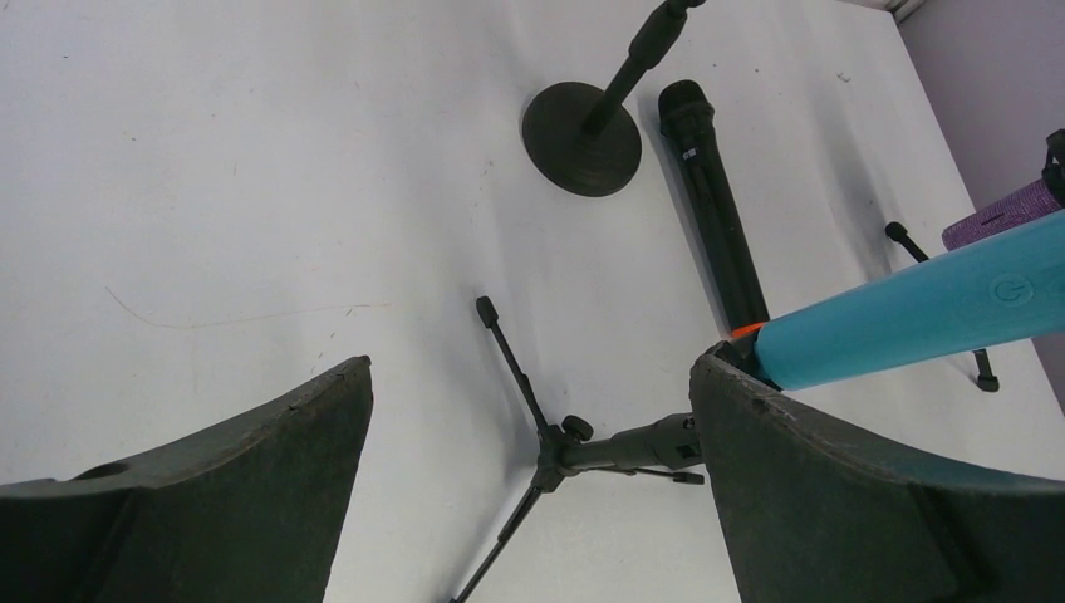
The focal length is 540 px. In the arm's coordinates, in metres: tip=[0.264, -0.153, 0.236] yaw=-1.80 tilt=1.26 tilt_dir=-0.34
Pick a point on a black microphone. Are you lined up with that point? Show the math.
Black microphone: pixel (686, 112)
Where the gripper would land, going straight down: (416, 451)
Gap right in the image ≈ 0.208 m
Gap up in the image ≈ 0.294 m
Image right, in the arm's axes = (cos(yaw), sin(yaw)) = (cos(-1.80), sin(-1.80)) = (-0.227, -0.974)
Image up, in the arm's axes = (-sin(yaw), cos(yaw)) = (0.974, -0.227)
Move = gap right * image right + gap up * image up = 0.208 * (-0.227, -0.974) + 0.294 * (0.974, -0.227) = (0.239, -0.269) m
New position = tip + move = (0.264, -0.153) + (0.239, -0.269) = (0.503, -0.422) m
Length of the move = sqrt(0.239^2 + (-0.269)^2) = 0.360 m
Lined up (within 0.02 m)? 0.360 >= 0.02, so no
